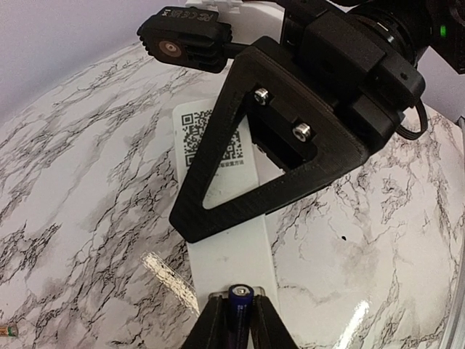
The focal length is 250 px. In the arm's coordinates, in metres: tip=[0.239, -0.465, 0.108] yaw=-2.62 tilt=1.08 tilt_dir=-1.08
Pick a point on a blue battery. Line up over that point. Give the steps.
Blue battery: pixel (240, 305)
Where the gripper would land: (239, 307)
Offset right in the image ~ 0.000 m
Offset up in the image ~ 0.000 m
Image right, in the arm's axes = (cos(yaw), sin(yaw)) = (cos(-2.62), sin(-2.62)) = (-0.867, -0.498)
Image up, in the arm's axes = (-sin(yaw), cos(yaw)) = (0.498, -0.867)
Move = offset right * image right + offset up * image up = 0.000 * (-0.867, -0.498) + 0.000 * (0.498, -0.867) = (0.000, 0.000) m
Target = tip + move = (0.239, -0.465) + (0.000, 0.000) = (0.239, -0.465) m
Length of the move = sqrt(0.000**2 + 0.000**2) = 0.000 m
Lined up before moving (within 0.02 m)? 0.000 < 0.02, so yes
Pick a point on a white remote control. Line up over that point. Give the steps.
White remote control: pixel (231, 251)
Where the gripper would land: (239, 307)
Offset right in the image ~ -0.003 m
Offset up in the image ~ 0.023 m
Image right, in the arm's axes = (cos(yaw), sin(yaw)) = (cos(-2.62), sin(-2.62)) = (-0.867, -0.498)
Image up, in the arm's axes = (-sin(yaw), cos(yaw)) = (0.498, -0.867)
Move = offset right * image right + offset up * image up = -0.003 * (-0.867, -0.498) + 0.023 * (0.498, -0.867) = (0.014, -0.018) m
Target = tip + move = (0.239, -0.465) + (0.014, -0.018) = (0.253, -0.483) m
Length of the move = sqrt(0.014**2 + (-0.018)**2) = 0.023 m
Lined up before moving (within 0.02 m)? 0.023 >= 0.02, so no
